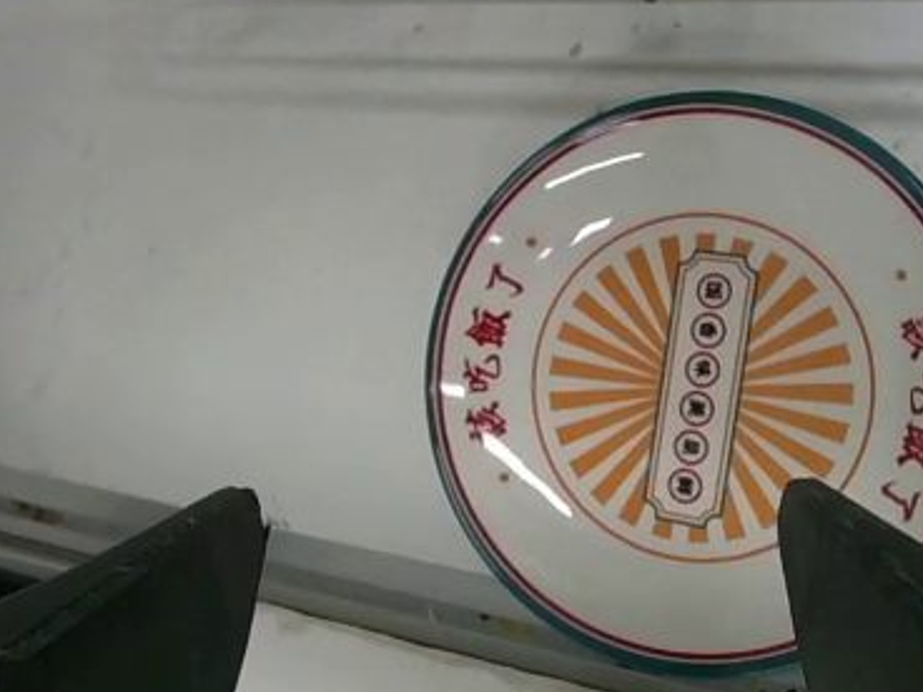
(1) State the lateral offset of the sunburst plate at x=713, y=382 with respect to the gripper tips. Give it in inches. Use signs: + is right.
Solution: +2.4
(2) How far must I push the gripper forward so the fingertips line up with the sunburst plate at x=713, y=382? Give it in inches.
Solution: 5.5
